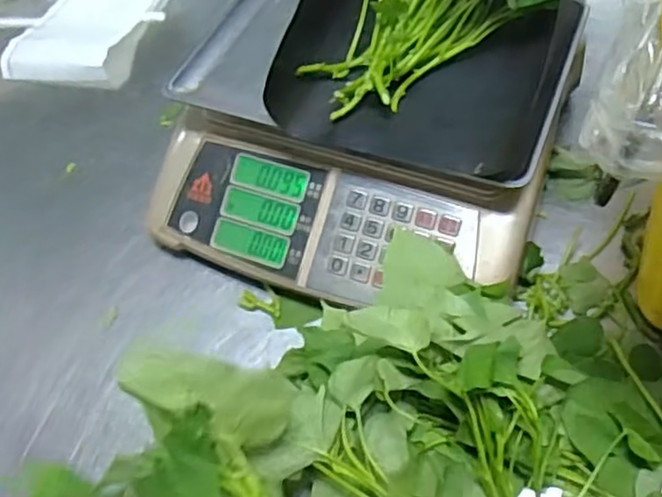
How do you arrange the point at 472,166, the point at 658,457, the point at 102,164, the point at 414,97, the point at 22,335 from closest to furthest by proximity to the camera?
1. the point at 658,457
2. the point at 472,166
3. the point at 414,97
4. the point at 22,335
5. the point at 102,164

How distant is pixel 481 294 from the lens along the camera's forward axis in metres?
0.507

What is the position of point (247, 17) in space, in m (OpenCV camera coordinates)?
(-0.080, -0.225, 0.651)

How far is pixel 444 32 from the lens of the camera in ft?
1.863

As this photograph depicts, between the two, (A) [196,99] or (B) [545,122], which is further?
(A) [196,99]

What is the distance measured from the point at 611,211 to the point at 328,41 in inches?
11.99

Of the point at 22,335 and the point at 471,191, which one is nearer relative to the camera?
the point at 471,191

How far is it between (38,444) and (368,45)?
0.424m

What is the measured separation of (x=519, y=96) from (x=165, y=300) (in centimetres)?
36.7

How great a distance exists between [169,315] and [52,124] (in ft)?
0.989

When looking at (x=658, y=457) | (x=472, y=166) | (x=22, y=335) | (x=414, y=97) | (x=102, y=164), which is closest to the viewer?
(x=658, y=457)

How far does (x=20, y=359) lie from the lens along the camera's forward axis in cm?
62.9

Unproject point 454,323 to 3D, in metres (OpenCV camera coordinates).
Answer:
(0.090, 0.054, 0.480)

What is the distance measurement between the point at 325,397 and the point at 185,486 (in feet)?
0.414

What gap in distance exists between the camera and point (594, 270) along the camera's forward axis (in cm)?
56.3

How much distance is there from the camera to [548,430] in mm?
468

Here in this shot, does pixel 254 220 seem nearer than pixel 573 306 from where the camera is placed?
No

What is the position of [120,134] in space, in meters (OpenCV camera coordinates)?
(-0.221, -0.124, 0.744)

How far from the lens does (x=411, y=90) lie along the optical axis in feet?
1.865

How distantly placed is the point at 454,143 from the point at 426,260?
99 mm

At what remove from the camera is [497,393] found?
1.452ft

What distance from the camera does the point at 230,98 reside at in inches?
24.74

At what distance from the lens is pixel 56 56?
823mm
